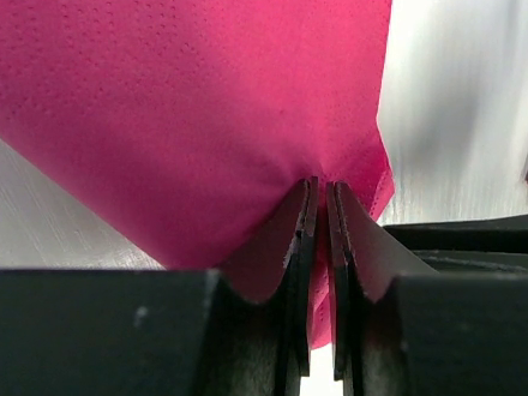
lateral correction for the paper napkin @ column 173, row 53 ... Left
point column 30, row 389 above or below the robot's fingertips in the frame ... Below
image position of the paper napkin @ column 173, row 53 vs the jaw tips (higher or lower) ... Higher
